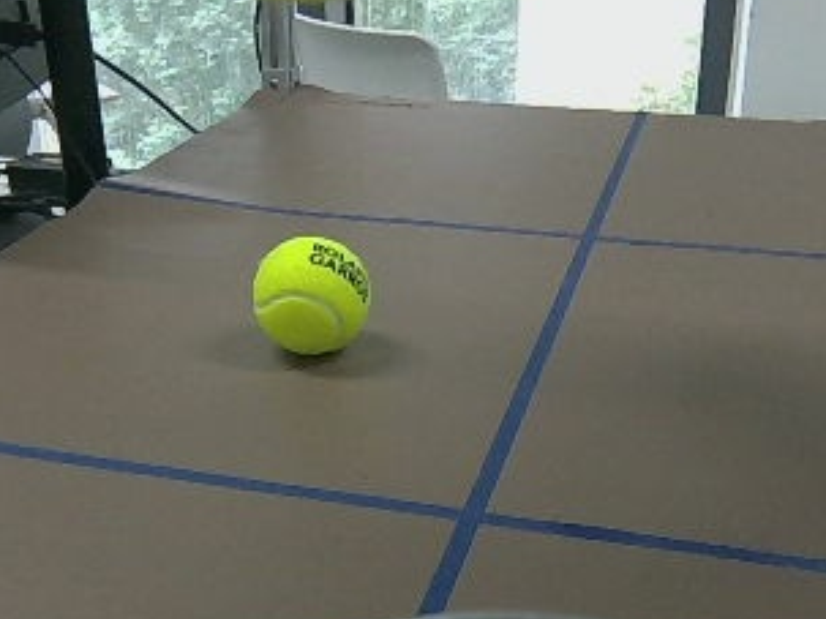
(1) need width of the ball at x=312, y=282
Give it in meters. Leave out the unit.
Solution: 0.07
(2) How far back from the lens is the ball at x=312, y=282, in meters? Leave out the unit.
Solution: 0.71
